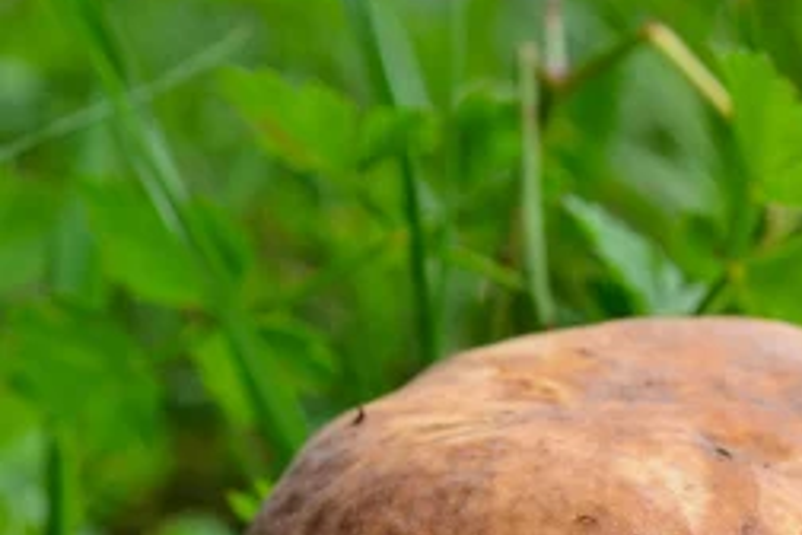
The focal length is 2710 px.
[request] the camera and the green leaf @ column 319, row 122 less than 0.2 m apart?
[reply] No.
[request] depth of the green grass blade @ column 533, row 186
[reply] 0.354 m.
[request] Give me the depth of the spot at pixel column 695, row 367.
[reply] 0.301 m.
